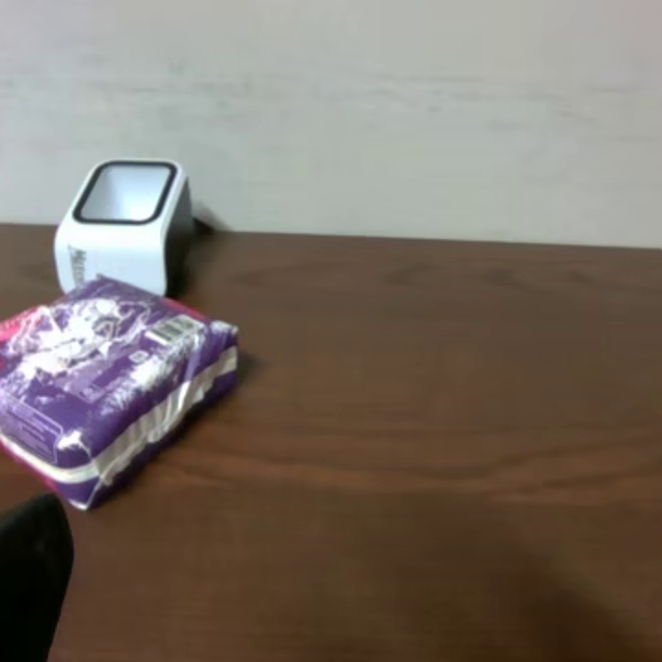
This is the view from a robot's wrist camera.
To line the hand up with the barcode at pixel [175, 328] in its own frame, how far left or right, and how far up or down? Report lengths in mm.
left 108 millimetres, down 72 millimetres
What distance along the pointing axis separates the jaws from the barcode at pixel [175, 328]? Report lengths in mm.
241 millimetres
